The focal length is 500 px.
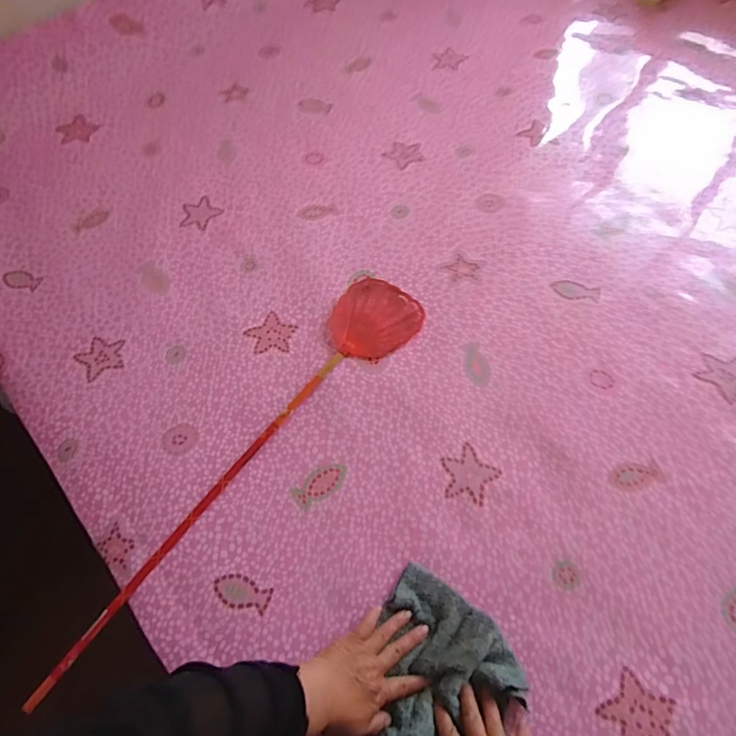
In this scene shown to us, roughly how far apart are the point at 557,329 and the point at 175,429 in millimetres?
596

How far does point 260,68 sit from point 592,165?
760 millimetres

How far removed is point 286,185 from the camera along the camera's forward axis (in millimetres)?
954

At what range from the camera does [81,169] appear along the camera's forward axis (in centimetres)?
98.2

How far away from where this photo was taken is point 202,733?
332 mm

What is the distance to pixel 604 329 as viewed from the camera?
2.509ft

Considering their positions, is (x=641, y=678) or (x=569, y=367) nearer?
(x=641, y=678)

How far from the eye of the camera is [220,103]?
3.500 feet

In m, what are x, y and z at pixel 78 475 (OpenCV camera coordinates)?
(-0.405, 0.151, 0.693)

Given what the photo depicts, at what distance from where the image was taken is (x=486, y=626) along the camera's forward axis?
1.876 ft

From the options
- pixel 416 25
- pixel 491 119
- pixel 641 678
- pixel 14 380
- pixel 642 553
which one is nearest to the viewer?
pixel 641 678

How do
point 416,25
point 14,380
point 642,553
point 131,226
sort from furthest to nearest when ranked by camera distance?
point 416,25, point 131,226, point 14,380, point 642,553

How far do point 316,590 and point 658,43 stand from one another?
1315mm

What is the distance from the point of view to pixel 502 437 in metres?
0.70

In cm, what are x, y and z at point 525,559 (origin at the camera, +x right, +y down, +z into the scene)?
(19.7, 24.1, 62.8)

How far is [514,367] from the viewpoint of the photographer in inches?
29.80

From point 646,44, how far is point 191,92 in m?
1.01

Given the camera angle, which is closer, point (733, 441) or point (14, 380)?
point (733, 441)

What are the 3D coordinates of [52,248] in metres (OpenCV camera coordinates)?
(-0.571, -0.216, 0.892)

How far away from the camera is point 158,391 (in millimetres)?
750

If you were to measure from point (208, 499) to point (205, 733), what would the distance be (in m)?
0.35

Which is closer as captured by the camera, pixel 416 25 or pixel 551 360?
pixel 551 360

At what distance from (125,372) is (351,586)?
1.532ft
